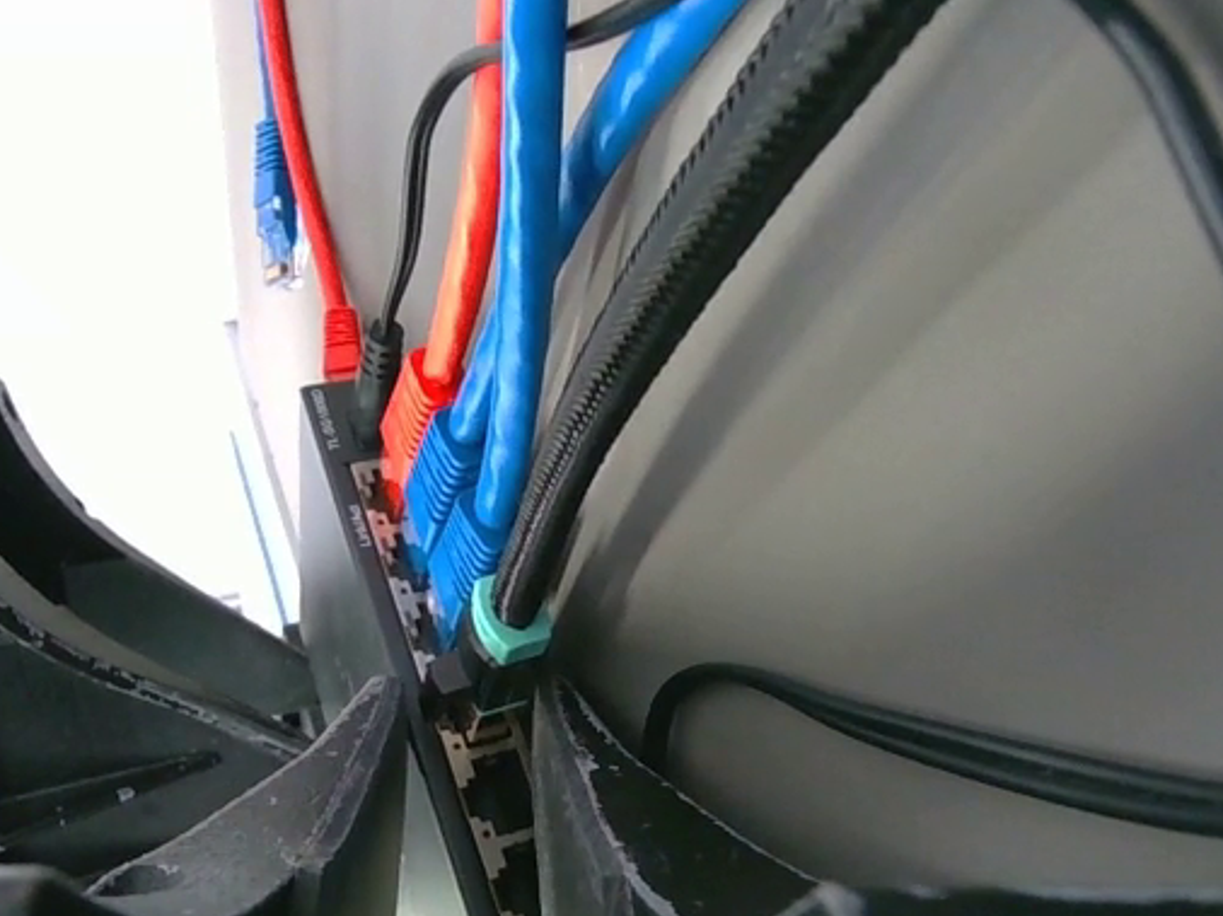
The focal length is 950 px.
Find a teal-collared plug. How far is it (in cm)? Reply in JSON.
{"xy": [494, 629], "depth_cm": 13.0}
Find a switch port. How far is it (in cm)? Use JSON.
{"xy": [491, 762], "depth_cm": 15.2}
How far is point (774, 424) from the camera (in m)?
0.088
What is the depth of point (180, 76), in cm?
46.0
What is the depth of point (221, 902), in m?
0.062
